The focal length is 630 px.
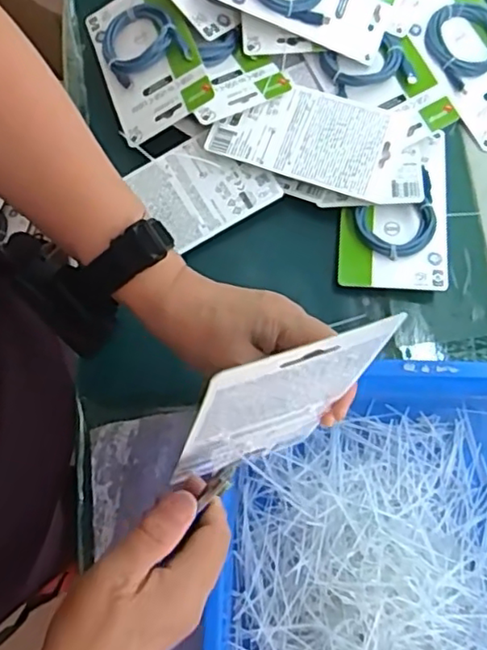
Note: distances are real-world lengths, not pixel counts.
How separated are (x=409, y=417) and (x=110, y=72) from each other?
1.458ft

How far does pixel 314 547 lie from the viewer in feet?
1.607

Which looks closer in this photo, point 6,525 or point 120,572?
point 120,572

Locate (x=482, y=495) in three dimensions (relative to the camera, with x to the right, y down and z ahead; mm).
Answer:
(198, 141, 522)

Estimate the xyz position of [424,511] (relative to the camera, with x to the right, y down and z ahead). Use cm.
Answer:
(14.7, 15.1, 51.1)

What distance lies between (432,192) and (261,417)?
36.4cm

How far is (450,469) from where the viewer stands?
0.528m

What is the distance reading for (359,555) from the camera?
48.0 cm

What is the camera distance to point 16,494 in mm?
444

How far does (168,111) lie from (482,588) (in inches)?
19.73

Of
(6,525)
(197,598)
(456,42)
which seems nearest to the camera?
(197,598)

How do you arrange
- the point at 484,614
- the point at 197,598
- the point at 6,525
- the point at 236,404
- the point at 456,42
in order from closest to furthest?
the point at 236,404 → the point at 197,598 → the point at 6,525 → the point at 484,614 → the point at 456,42

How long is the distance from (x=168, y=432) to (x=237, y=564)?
0.125m

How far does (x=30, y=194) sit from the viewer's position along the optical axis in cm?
35.2

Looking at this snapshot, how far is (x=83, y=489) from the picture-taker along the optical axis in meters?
0.543

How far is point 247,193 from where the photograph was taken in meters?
0.598

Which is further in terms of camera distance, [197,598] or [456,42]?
[456,42]

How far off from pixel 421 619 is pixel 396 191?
365 millimetres

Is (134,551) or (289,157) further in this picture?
(289,157)

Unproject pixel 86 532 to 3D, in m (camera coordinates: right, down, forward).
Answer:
(-0.132, 0.175, 0.530)

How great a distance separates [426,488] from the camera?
0.521 meters

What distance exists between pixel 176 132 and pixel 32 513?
0.376 meters

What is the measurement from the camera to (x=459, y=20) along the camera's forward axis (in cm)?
63.7
